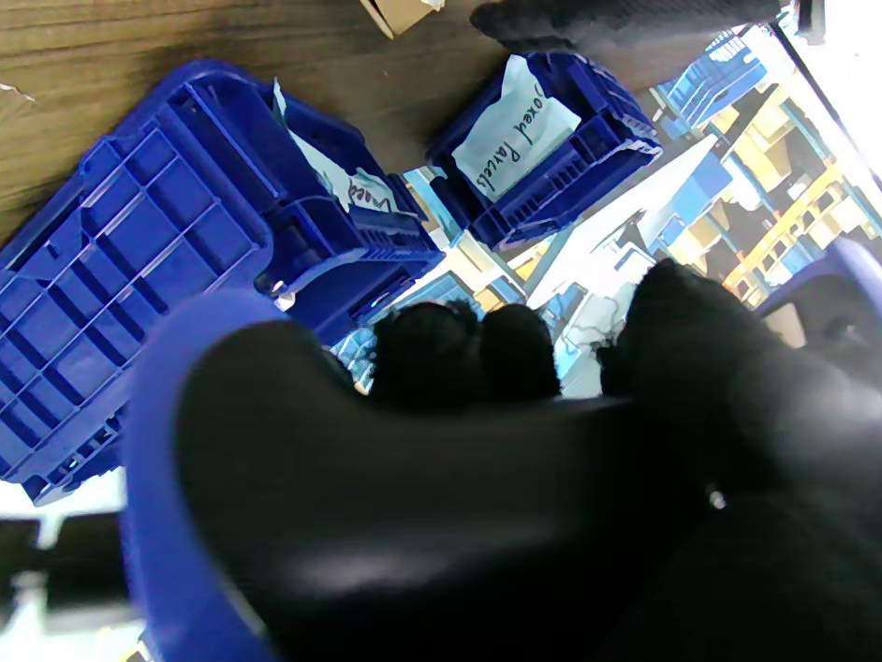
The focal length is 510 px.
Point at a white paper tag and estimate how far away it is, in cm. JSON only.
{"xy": [524, 125], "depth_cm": 53.1}
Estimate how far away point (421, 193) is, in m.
0.625
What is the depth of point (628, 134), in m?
0.524
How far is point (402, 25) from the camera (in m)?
0.303
